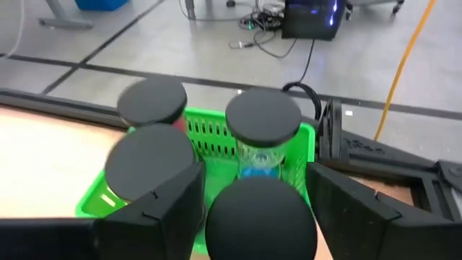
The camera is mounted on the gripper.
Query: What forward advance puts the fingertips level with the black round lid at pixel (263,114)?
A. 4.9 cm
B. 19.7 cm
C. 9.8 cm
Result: A.
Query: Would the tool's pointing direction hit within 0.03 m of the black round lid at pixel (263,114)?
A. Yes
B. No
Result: A.
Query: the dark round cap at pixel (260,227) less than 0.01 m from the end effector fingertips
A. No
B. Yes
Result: A.
